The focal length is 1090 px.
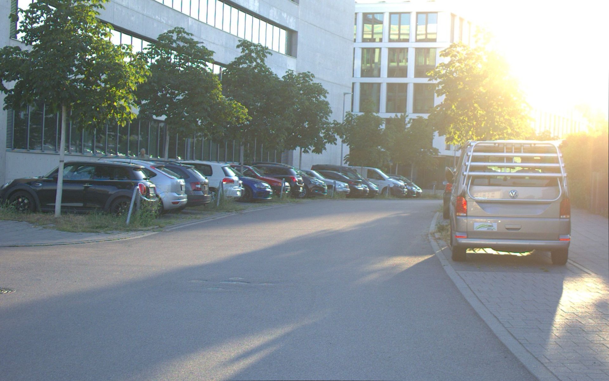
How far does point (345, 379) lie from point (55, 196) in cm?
1917

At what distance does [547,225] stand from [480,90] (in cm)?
661

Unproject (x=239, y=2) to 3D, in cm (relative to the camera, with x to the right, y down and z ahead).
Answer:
(-345, -1004, 5978)

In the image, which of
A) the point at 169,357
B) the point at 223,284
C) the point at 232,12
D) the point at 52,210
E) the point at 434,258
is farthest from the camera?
the point at 232,12

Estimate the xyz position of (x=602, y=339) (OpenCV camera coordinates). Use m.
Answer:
(2.76, 1.39, 9.99)

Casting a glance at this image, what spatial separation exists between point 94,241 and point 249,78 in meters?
23.2

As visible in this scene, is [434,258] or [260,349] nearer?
[260,349]

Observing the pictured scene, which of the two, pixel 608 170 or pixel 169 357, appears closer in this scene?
pixel 169 357

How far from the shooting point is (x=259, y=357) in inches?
349

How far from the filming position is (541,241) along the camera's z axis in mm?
16675

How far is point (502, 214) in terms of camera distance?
55.0 feet

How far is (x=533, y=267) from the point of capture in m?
17.1

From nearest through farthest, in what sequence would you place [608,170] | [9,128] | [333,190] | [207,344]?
[207,344] < [9,128] < [608,170] < [333,190]

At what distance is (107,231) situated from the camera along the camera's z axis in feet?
74.2

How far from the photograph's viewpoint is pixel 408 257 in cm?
1871

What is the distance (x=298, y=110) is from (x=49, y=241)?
84.5 ft

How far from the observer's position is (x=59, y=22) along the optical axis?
24.1 metres

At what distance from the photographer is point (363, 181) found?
58533 mm

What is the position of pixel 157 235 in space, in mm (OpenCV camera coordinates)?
(-3085, 1018, 23056)

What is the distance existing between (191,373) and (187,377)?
8.0 inches

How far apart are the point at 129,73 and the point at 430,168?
2215 inches

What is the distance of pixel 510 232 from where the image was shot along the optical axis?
1675 cm

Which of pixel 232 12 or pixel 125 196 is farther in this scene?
pixel 232 12
